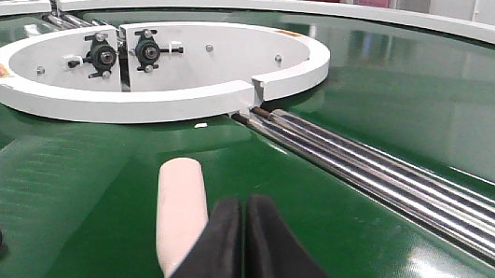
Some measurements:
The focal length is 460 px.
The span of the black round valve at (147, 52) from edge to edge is 2 inches.
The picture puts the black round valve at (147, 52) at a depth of 45 inches.
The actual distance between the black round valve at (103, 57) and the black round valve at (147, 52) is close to 5 inches.
